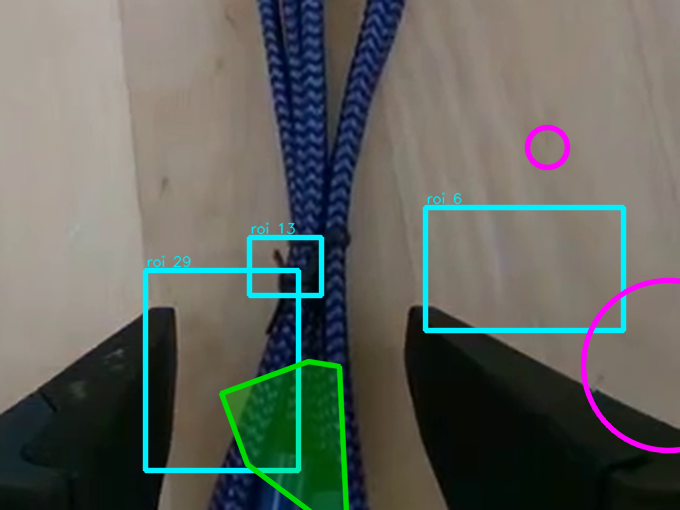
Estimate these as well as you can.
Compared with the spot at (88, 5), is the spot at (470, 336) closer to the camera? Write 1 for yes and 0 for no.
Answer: 1
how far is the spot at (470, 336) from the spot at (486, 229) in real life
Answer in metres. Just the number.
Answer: 0.029
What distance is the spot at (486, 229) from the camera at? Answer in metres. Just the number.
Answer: 0.120
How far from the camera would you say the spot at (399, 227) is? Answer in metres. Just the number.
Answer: 0.120
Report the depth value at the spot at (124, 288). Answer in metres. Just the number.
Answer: 0.116
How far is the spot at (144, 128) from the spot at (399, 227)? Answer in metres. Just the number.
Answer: 0.051
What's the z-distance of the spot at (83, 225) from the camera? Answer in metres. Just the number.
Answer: 0.117
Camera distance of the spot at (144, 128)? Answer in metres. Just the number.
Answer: 0.120
